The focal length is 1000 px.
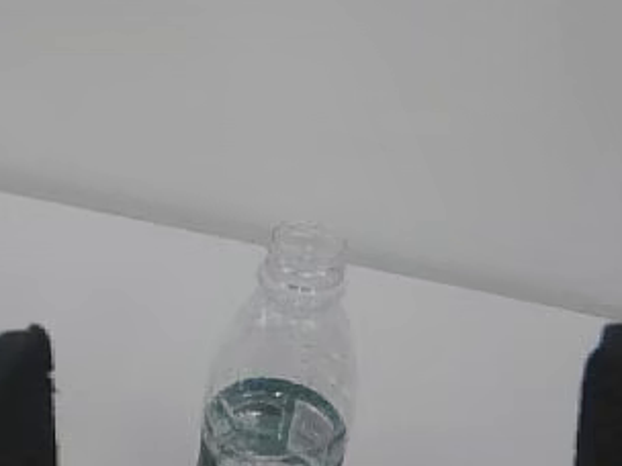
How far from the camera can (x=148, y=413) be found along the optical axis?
0.52 metres

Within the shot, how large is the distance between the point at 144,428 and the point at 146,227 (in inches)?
6.65

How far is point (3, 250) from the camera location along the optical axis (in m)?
0.61

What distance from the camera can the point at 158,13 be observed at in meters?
0.59

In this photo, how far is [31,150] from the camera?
2.165 feet

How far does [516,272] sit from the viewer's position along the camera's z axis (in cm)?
66.1

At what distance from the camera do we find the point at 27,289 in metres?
0.58

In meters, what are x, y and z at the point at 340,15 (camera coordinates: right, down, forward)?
(0.017, -0.126, 0.574)

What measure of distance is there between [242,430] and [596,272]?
342 mm

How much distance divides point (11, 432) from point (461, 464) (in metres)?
0.45

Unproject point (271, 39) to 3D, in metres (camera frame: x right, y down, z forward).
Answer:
(-0.024, -0.115, 0.590)

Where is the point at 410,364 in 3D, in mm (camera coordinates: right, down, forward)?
(57, 75, 580)

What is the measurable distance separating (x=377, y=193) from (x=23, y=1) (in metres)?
0.25

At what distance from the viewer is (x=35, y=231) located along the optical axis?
2.056 ft

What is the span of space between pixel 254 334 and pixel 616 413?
27.6 cm

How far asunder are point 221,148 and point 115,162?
0.241ft

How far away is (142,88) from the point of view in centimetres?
62.2

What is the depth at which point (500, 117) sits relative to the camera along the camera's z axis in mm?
599
